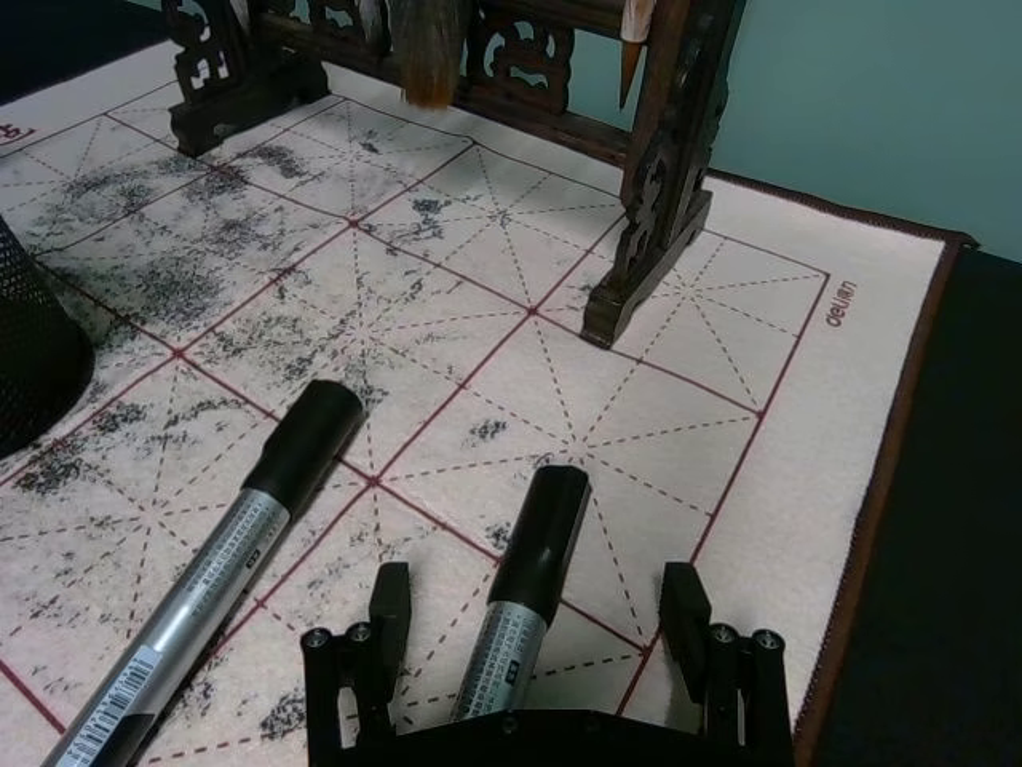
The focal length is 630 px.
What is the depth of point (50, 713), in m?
0.16
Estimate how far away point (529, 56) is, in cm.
24.5
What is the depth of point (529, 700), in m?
0.17
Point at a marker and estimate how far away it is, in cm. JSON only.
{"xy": [118, 715], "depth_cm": 14.7}
